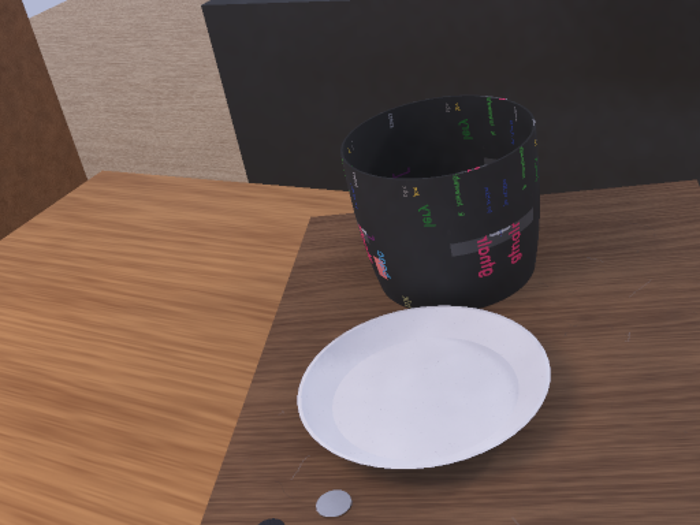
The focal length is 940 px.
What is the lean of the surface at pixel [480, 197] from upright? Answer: 1°
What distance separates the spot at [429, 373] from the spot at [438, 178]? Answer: 5.2 in
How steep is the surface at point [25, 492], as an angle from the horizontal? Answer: 0°
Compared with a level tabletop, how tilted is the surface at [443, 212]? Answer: 89°
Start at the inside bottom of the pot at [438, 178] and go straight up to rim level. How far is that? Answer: 4.3 in
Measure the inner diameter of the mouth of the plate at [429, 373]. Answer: 6.3 in
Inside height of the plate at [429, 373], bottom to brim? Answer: 0.5 in
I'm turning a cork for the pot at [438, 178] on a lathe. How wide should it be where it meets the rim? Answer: 5.5 in
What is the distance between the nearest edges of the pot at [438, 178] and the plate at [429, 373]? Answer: 0.5 in
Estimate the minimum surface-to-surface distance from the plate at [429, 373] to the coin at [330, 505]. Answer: 0.7 in
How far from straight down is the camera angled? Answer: 60°
